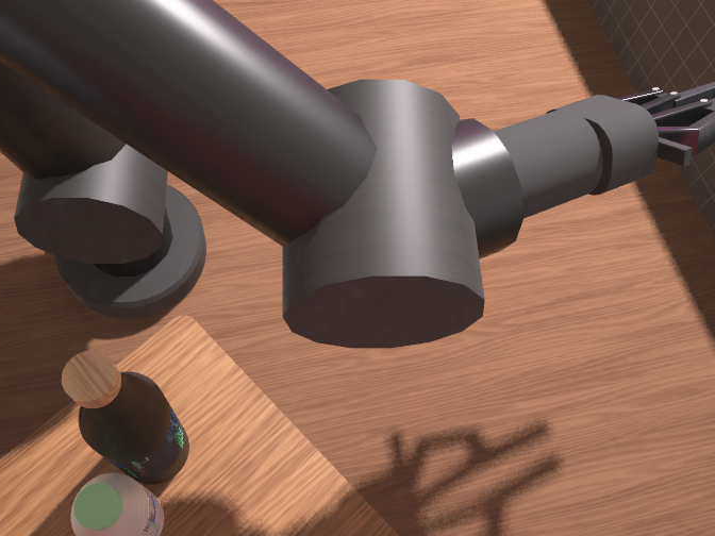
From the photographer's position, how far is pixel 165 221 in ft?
1.954

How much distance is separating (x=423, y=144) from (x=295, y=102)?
0.240 feet

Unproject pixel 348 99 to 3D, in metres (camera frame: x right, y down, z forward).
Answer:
(-0.005, -0.090, 0.357)

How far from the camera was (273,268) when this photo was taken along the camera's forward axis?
0.669m

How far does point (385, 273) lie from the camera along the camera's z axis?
0.311 m

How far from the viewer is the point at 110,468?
0.570 m

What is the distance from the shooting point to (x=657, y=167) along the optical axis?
776mm

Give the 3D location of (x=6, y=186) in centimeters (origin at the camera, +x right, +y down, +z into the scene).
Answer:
(-36.5, -8.5, 67.6)

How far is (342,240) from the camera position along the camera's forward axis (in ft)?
1.060

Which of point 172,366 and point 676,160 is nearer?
point 676,160

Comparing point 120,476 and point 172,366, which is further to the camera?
point 172,366

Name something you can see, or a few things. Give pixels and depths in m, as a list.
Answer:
- bottle (116, 508): 0.446 m

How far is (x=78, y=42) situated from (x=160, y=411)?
0.263 meters

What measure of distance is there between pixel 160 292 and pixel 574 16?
2.063 feet

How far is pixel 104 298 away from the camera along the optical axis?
0.600 metres

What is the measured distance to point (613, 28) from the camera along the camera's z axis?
841 mm

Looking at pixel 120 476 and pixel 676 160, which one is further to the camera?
pixel 120 476

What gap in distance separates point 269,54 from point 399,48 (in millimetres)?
528
